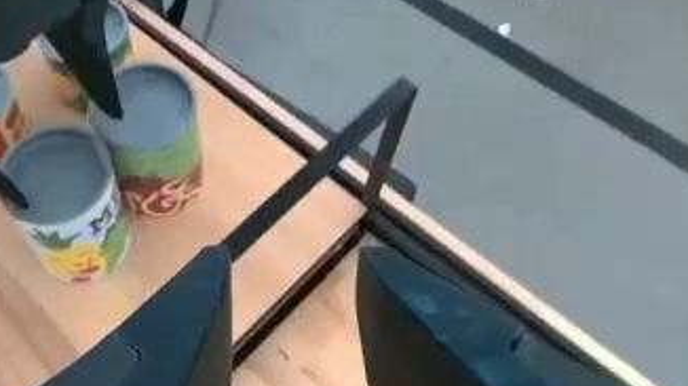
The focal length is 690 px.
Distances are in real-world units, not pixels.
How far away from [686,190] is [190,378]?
5.772 feet

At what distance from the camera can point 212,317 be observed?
3.11 inches

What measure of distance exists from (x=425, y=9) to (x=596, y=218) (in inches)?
26.66

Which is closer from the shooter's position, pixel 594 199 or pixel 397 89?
pixel 397 89

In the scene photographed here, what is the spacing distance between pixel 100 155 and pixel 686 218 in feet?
4.964

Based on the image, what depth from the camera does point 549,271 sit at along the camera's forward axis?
4.920 ft

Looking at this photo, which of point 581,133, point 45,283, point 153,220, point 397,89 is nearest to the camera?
point 397,89

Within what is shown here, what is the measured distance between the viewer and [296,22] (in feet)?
5.796

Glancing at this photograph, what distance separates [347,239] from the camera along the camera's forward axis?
1.560 ft

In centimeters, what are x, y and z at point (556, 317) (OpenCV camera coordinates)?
(13.7, 8.2, 48.7)

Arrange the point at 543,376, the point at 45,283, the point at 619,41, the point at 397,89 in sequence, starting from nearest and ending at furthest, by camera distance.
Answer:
the point at 543,376 → the point at 397,89 → the point at 45,283 → the point at 619,41

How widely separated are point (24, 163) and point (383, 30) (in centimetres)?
150.3

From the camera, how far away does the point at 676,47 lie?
1878 millimetres

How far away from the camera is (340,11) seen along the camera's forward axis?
1.801m

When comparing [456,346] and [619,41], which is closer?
[456,346]

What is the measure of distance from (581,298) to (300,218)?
1.148 metres

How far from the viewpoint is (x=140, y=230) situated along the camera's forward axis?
1.449ft

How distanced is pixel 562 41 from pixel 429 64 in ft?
1.184

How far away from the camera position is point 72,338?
401 millimetres

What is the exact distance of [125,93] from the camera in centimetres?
39.7

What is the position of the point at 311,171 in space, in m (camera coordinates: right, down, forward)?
(-0.016, -0.010, 0.321)

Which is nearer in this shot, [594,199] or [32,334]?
[32,334]

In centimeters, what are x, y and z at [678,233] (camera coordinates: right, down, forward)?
(69.7, 8.1, 158.9)
